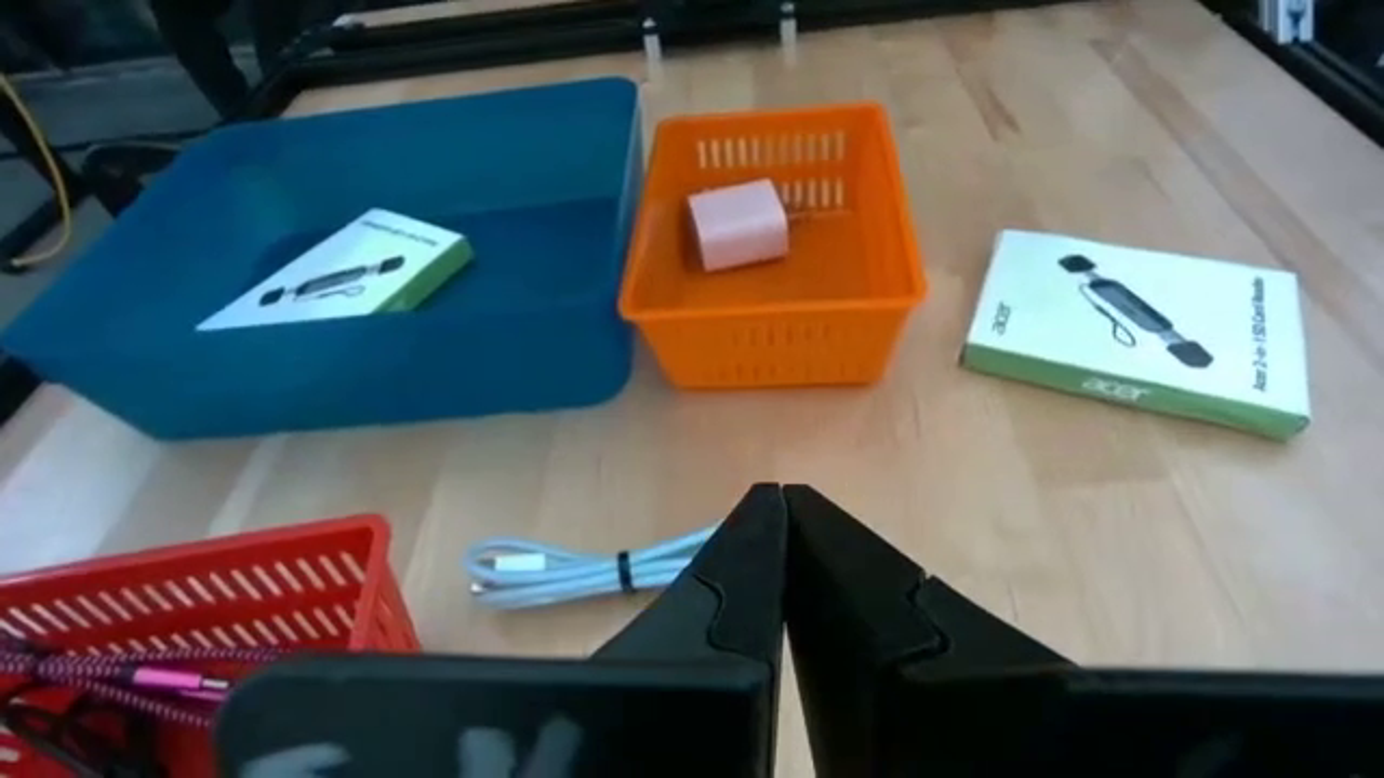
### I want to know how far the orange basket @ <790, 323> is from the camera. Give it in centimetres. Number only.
26.0

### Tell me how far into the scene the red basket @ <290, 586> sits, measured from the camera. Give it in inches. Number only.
8.8

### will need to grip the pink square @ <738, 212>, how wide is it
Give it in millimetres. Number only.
44

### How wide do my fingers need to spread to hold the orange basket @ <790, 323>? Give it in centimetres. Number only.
11.3

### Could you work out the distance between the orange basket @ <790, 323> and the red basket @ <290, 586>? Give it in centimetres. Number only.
19.0

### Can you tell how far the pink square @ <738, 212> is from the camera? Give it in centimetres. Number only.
34.2

